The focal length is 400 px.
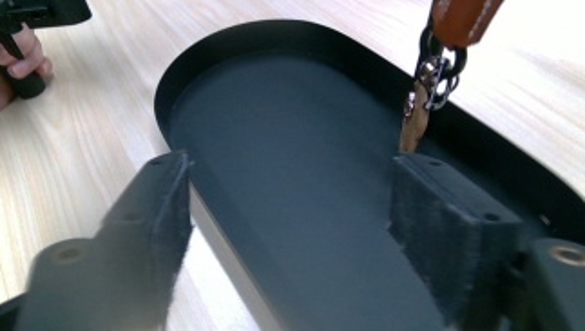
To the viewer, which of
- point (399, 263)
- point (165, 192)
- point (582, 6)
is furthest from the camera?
point (582, 6)

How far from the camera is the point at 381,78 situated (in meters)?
0.280

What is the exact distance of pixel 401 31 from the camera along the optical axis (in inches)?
13.83

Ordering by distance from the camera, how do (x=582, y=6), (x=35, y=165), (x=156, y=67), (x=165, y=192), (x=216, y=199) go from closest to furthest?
(x=165, y=192), (x=216, y=199), (x=35, y=165), (x=156, y=67), (x=582, y=6)

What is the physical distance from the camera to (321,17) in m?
0.370

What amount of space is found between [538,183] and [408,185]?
0.517ft

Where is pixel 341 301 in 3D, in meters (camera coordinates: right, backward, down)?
(0.024, -0.202, 0.068)

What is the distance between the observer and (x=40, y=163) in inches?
10.40

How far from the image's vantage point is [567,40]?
332 mm

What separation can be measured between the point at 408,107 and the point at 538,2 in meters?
0.225

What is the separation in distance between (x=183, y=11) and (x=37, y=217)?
0.246 meters

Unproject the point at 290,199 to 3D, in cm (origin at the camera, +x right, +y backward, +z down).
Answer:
(-0.2, -23.9, 2.1)

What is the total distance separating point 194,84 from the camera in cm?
30.7

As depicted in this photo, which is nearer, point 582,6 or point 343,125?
point 343,125

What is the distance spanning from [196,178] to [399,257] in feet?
0.427

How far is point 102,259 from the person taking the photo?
0.207 ft

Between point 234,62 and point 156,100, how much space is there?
8.6 centimetres

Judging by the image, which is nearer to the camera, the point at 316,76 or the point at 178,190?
the point at 178,190

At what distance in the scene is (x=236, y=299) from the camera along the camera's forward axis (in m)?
0.203

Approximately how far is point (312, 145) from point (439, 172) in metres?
0.173

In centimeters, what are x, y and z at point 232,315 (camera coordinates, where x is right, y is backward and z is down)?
(-3.0, -19.9, 7.6)

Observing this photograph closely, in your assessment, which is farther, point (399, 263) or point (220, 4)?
point (220, 4)

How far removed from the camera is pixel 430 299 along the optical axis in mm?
201
